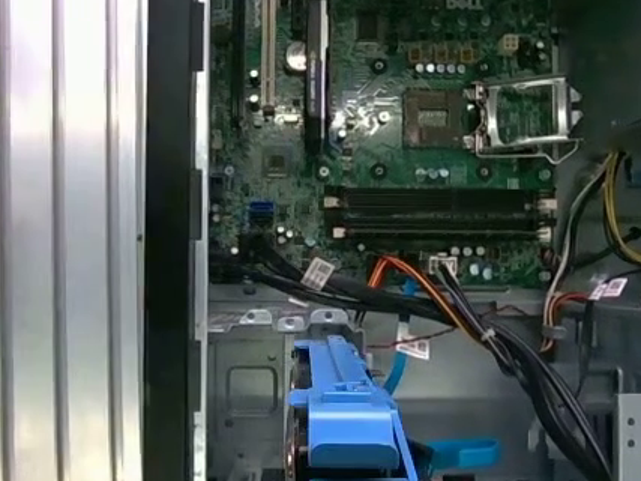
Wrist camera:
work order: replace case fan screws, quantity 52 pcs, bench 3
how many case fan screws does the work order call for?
it calls for 52 pcs.

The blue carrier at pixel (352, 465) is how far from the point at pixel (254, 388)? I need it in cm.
approximately 32.9 cm

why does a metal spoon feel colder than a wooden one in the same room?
metal conducts heat away from your hand faster than wood does.

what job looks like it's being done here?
it looks like someone is putting together or taking apart a desktop computer.

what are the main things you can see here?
green circuit board, cables, memory slots, blue plastic bracket, metal case

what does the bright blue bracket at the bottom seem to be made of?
it seems to be made of plastic.

